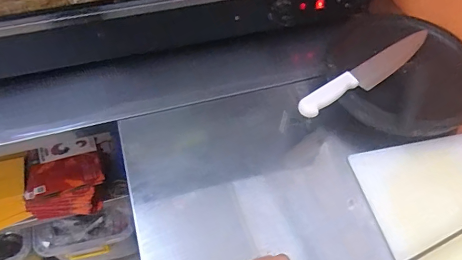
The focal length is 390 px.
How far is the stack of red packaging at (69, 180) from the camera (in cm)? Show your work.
Opposite edges: (25, 179), (105, 179)
True span across the line of sight ≈ 19.8 cm
Apparent span = 105 − 25 = 80 px
Depth = focal length × true span / apparent span = 390 × 19.8 / 80 = 96.5 cm
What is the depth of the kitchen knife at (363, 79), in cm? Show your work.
Opposite edges: (299, 112), (426, 38)
True span across the line of sight ≈ 26.1 cm
Apparent span = √((426 − 299)² + (112 − 38)²) = 147 px
Depth = focal length × true span / apparent span = 390 × 26.1 / 147 = 69.2 cm
